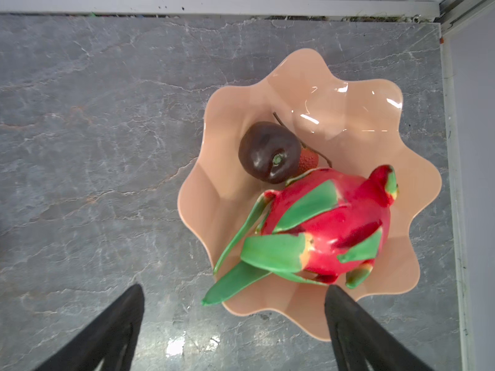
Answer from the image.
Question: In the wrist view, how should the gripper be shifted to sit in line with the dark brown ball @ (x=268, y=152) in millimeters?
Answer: Move 35mm to the right and 21mm up.

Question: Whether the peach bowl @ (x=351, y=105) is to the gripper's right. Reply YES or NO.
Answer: YES

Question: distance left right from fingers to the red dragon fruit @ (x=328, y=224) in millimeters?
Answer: Estimate: 77mm to the right.

